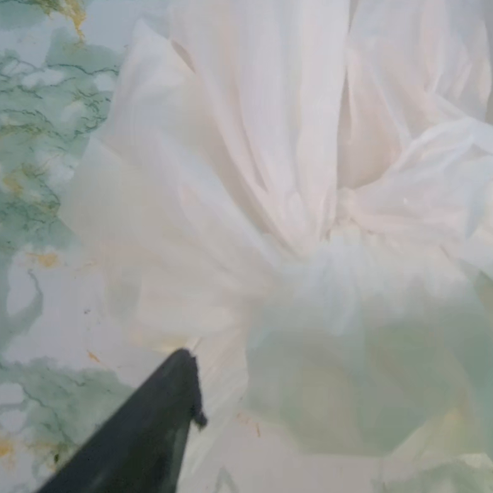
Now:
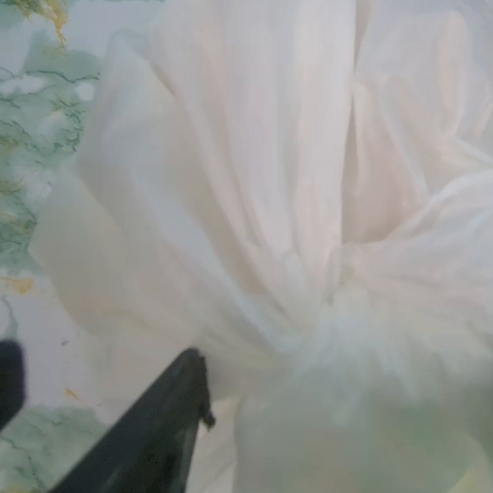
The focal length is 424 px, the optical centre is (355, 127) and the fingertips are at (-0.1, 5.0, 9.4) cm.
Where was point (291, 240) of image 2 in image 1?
[293, 182]
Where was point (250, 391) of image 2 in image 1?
[257, 316]
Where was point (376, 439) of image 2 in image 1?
[366, 350]
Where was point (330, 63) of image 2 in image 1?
[324, 31]
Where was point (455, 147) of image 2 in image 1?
[436, 103]
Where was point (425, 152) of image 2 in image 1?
[409, 108]
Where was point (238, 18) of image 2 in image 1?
out of view
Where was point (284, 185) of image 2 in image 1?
[287, 137]
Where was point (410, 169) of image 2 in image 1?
[395, 120]
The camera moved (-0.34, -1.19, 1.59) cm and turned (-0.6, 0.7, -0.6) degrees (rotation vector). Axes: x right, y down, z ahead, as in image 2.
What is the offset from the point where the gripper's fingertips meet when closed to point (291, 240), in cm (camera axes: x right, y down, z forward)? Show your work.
Match in image 1: (293, 182)
Lens distortion: small
Without the rotation = (293, 182) rotated by (0.6, -0.7, 0.6) degrees = (287, 177)
Disparity in y = 177 - 240 = -63 px
Pixels from centre = 177 - 127 = 50 px
Depth = (focal length × move down - pixels from centre × move ahead) / disparity = (424 × (-1.19) - 50 × 1.59) / (-63) = (-504.56 - 79.5) / (-63) = -584.06 / (-63) = 9.3 cm
Right of the camera ≈ -1.4 cm
Down from the camera ≈ 2.3 cm
Offset = (right, down, depth) - fingertips = (-1.4, 2.3, 9.3) - (-0.1, 5.0, 9.4) = (-1.3, -2.7, -0.1) cm
Between the fingers? no
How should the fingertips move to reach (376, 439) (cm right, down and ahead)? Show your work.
Match in image 1: (366, 350)
Lens distortion: small
Without the rotation = (366, 350) rotated by (0.6, -0.7, 0.6) degrees = (358, 344)
Disparity in y = 344 - 439 = -95 px
Pixels from centre = 344 - 127 = 217 px
Depth = (focal length × move down - pixels from centre × move ahead) / disparity = (424 × (-1.19) - 217 × 1.59) / (-95) = (-504.56 - 345.03) / (-95) = -849.59 / (-95) = 8.9 cm
Right of the camera ≈ 0.4 cm
Down from the camera ≈ 6.2 cm
Offset = (right, down, depth) - fingertips = (0.4, 6.2, 8.9) - (-0.1, 5.0, 9.4) = (0.5, 1.2, -0.5) cm
Between the fingers? yes
